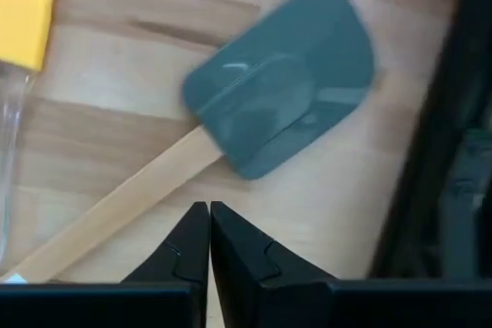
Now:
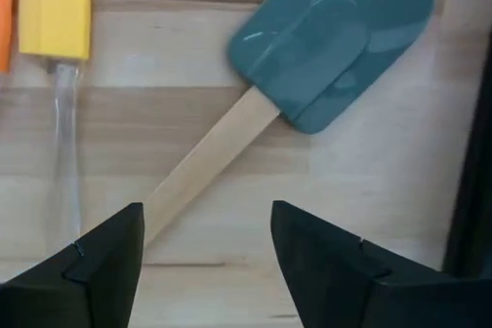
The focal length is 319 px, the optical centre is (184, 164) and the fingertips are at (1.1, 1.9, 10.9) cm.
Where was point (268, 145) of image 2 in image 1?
[208, 184]
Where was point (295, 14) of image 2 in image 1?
[250, 65]
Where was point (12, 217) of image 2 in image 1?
out of view
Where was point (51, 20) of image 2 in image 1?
[6, 25]
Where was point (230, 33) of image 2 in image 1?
[187, 71]
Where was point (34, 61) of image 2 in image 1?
out of view
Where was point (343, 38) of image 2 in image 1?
[292, 94]
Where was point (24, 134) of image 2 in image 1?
out of view
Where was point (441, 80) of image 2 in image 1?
[372, 148]
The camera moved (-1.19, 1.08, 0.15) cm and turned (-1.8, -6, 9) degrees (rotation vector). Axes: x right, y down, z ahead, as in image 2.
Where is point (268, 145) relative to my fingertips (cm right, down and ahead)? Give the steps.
Same point in image 1: (208, 184)
Lens distortion: small
Corrected for the turn = (208, 184) rotated by (1.8, 6, -9) degrees = (244, 168)
Disparity in x = 244 - 268 = -24 px
Pixels from centre = 244 - 184 = 60 px
Depth = (focal length * move right - pixels from centre * move ahead) / disparity = (319 * (-1.19) - 60 * 0.15) / (-24) = (-379.61 - 9) / (-24) = -388.61 / (-24) = 16.2 cm
Right of the camera = (x - centre x) * depth / focal length = (268 - 184) * 16.2 / 319 = 4.3 cm
Down from the camera = (y - centre y) * depth / focal length = (145 - 164) * 16.2 / 319 = -1.0 cm
From the fingertips = (right, down, depth) - fingertips = (4.3, -1.0, 16.2) - (1.1, 1.9, 10.9) = (3.2, -2.9, 5.3) cm
Would closing now pinch that exact spot? no
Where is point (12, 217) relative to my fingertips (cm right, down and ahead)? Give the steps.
Same point in image 1: out of view, so can't triangulate
Depth by eye ~ 16.5 cm
Right of the camera = (x - centre x) * depth / focal length = (12 - 184) * 16.5 / 319 = -8.9 cm
Down from the camera = (y - centre y) * depth / focal length = (217 - 164) * 16.5 / 319 = 2.7 cm
From the fingertips = (right, down, depth) - fingertips = (-8.9, 2.7, 16.5) - (1.1, 1.9, 10.9) = (-10.0, 0.8, 5.6) cm
Would closing now pinch that exact spot? no
